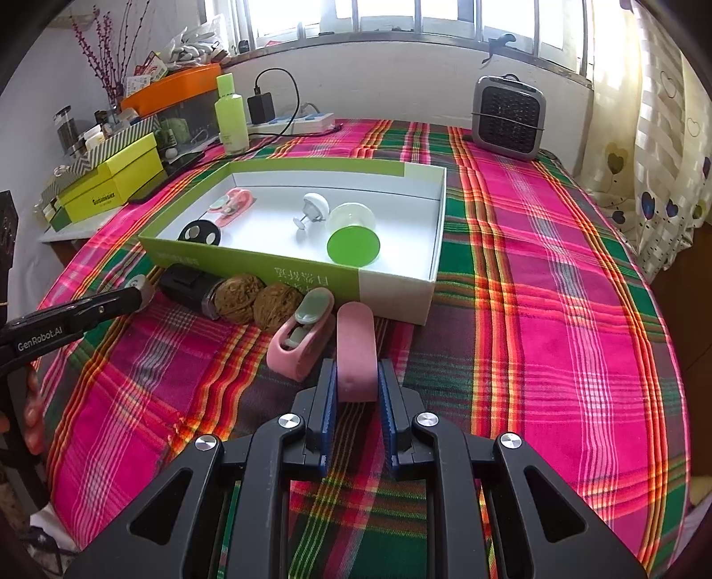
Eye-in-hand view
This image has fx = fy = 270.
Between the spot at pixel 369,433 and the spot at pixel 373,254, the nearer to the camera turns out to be the spot at pixel 369,433.
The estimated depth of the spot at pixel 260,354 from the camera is 14.5 centimetres.
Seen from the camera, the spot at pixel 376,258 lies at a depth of 18.8 centimetres.
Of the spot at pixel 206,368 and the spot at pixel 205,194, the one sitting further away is the spot at pixel 205,194.
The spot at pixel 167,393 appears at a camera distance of 12.8 centimetres.
